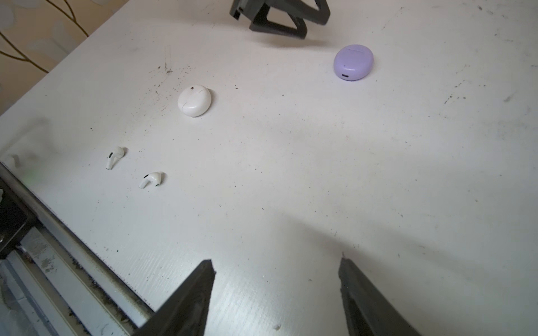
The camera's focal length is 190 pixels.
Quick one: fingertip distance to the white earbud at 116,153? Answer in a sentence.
Distance from the claw tips to the white earbud at 116,153 is estimated at 29.4 centimeters.

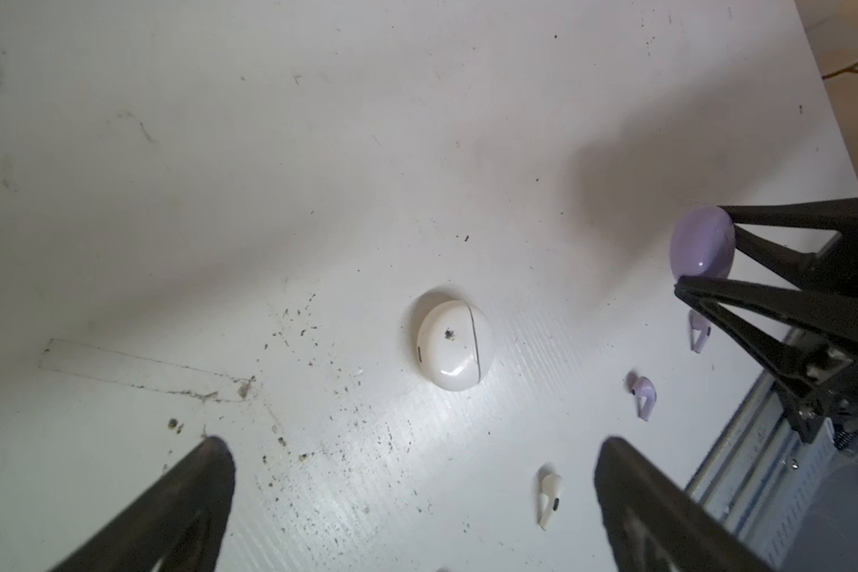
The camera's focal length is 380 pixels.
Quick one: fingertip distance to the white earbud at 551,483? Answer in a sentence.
Distance from the claw tips to the white earbud at 551,483 is estimated at 21.0 centimeters.

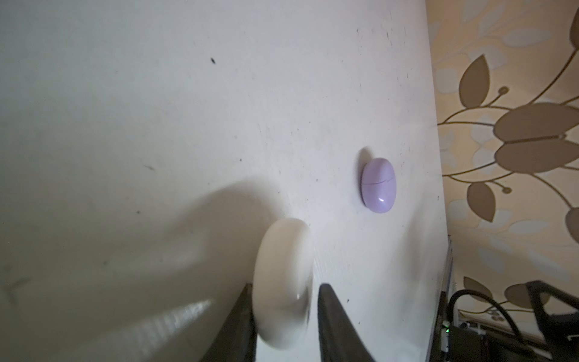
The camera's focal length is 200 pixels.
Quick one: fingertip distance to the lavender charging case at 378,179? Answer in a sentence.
Distance from the claw tips to the lavender charging case at 378,179 is estimated at 12.3 centimeters.

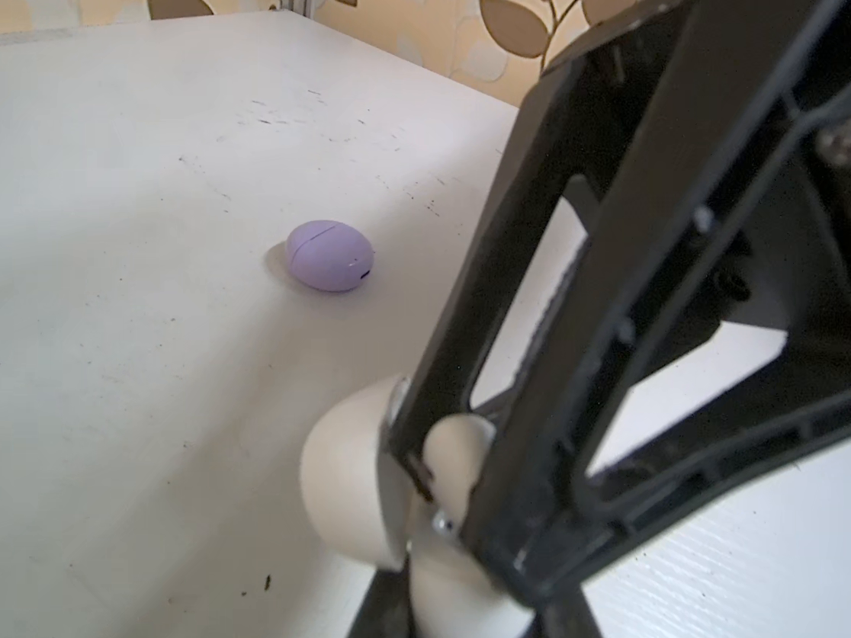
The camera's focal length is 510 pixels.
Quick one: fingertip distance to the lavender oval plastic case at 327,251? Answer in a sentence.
Distance from the claw tips to the lavender oval plastic case at 327,251 is estimated at 21.9 centimeters.

